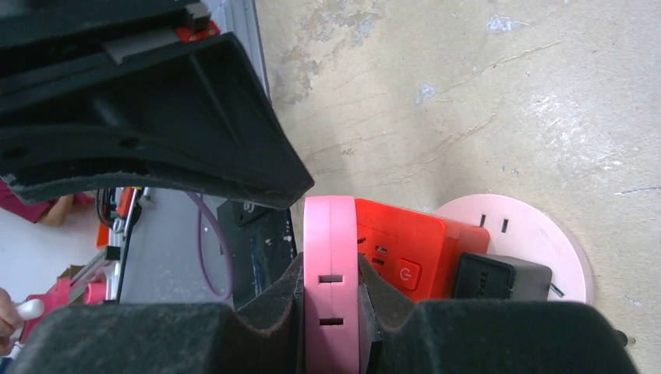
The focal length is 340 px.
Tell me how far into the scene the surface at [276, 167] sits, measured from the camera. about 0.162 m
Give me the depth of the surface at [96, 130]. about 0.116 m
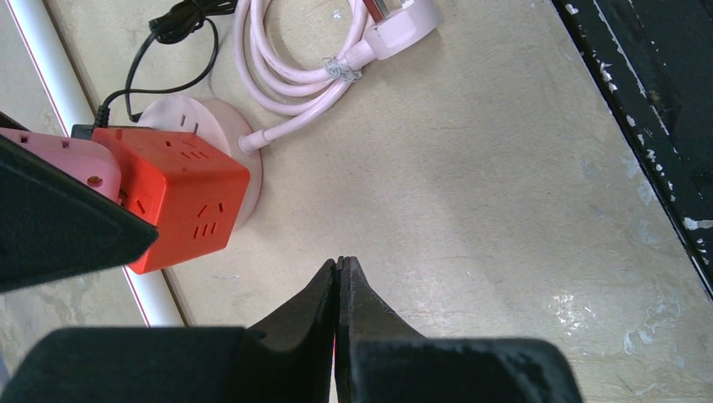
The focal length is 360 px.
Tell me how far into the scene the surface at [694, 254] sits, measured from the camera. about 0.159 m
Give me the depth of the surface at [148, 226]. about 0.116 m
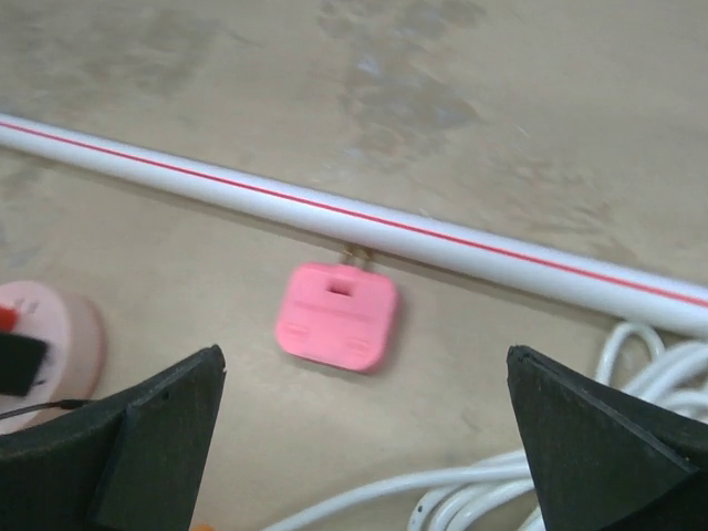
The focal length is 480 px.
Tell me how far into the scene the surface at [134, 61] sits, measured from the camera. about 0.415 m
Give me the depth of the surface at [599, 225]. about 0.264 m
